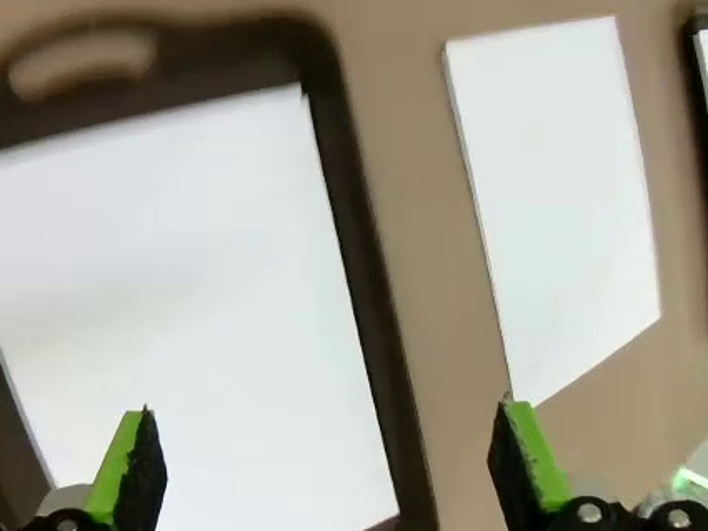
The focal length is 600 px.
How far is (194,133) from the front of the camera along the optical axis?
32.8 centimetres

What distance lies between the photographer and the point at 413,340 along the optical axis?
1.387ft

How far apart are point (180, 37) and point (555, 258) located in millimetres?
337

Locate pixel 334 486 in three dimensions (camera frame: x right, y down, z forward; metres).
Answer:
(-0.012, 0.154, 0.401)

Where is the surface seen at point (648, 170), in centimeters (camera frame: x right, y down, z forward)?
(28.7, -8.8, 53.1)

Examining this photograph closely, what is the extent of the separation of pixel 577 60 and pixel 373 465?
36.5cm

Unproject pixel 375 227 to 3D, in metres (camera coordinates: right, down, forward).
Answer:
(0.013, -0.023, 0.364)

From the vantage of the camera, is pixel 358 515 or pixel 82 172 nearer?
pixel 82 172

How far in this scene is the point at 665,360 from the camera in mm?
581

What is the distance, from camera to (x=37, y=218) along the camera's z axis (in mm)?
294

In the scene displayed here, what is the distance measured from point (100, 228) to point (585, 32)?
16.57 inches

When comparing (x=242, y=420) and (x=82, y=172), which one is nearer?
(x=82, y=172)

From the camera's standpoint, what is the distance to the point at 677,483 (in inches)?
33.37

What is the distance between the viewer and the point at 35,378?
0.303m

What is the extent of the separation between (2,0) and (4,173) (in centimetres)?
9.7

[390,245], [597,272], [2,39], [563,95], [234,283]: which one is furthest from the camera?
[597,272]

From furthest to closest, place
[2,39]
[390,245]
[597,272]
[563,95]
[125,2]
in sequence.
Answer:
[597,272], [563,95], [390,245], [125,2], [2,39]

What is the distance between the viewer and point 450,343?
43.8 cm

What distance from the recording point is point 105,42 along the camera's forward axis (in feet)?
0.969

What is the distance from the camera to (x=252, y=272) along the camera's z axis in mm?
356

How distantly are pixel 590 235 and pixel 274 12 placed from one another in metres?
0.332

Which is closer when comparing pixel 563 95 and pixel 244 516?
pixel 244 516

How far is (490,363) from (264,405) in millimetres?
186
